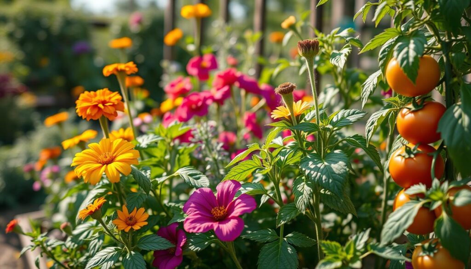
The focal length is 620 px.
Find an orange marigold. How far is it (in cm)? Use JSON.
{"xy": [99, 104], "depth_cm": 87.2}
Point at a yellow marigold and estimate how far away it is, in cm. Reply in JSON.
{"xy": [105, 160], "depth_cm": 83.0}
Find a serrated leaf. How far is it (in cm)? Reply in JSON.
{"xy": [327, 170], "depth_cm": 71.7}
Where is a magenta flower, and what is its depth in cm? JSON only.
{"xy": [218, 210], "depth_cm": 80.6}
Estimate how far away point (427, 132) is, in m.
0.691
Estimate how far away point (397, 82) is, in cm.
69.3
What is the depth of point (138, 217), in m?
0.829
